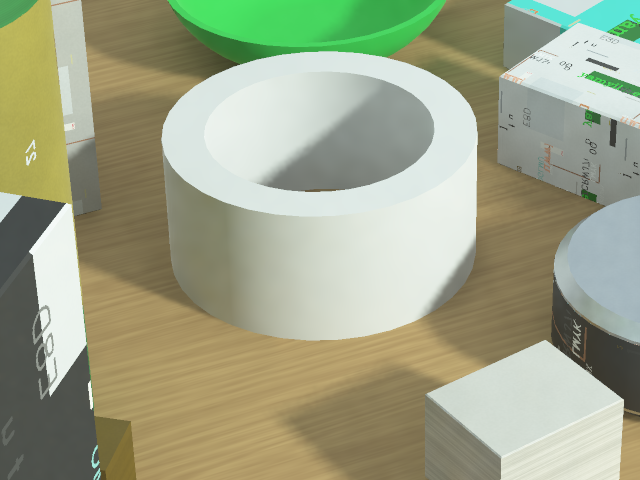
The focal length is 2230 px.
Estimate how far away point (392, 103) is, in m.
0.763
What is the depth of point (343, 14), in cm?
89.2
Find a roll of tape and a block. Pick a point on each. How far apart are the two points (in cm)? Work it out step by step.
Roll of tape: pixel (321, 238), depth ≈ 69.7 cm
Block: pixel (524, 422), depth ≈ 63.2 cm
Difference across the image ≈ 7.8 cm
Depth difference = 69.7 - 63.2 = 6.5 cm
Distance = √(difference across the image² + depth difference²) = √(7.8² + 6.5²) = 10.2 cm
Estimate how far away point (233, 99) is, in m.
0.757
